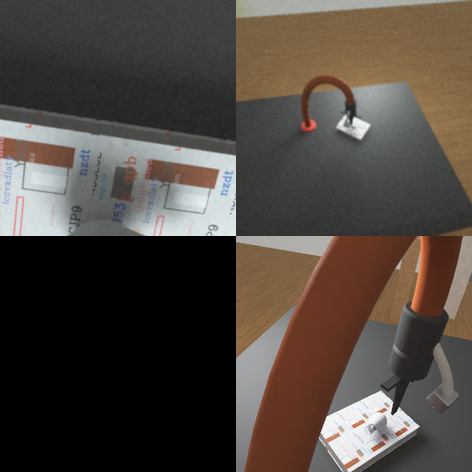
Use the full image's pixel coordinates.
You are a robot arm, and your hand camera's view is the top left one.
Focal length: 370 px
How far from the camera would you say the book near (144, 187) is? 157mm.
How far from the camera would you say the spot at (15, 7) is? 164mm.
How far from the camera would you say the spot at (229, 159) is? 155mm.
How far from the camera would you say the spot at (173, 67) is? 171mm.
How far from the camera would you say the spot at (41, 225) is? 160mm.
How far from the camera would you say the spot at (189, 188) is? 157mm.
